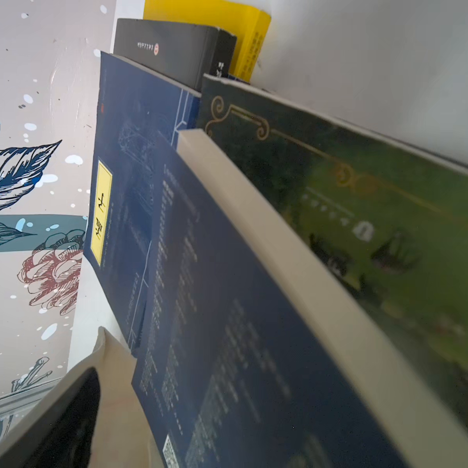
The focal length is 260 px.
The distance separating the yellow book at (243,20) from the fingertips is 167 mm.
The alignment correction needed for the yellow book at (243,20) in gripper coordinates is 22 mm to the right and 120 mm up.
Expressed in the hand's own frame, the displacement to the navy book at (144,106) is 37 mm to the left, 80 mm up and 115 mm forward.
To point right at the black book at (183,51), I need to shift 11 mm to the left and 106 mm up.
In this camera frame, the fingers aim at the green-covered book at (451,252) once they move up.
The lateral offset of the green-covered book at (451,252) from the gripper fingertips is 60 mm to the right.
